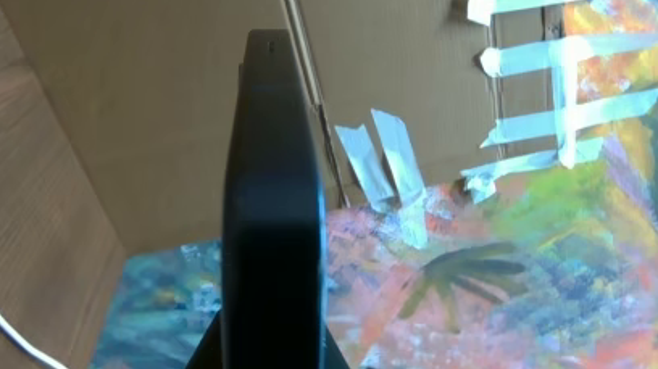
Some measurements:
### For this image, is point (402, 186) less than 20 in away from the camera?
No.

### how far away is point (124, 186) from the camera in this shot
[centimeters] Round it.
About 97 cm.

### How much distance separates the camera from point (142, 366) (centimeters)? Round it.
About 125 cm.

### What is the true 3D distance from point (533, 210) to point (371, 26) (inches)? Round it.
About 21 in.

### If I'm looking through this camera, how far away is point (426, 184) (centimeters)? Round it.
About 104 cm.

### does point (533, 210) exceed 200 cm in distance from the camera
No.

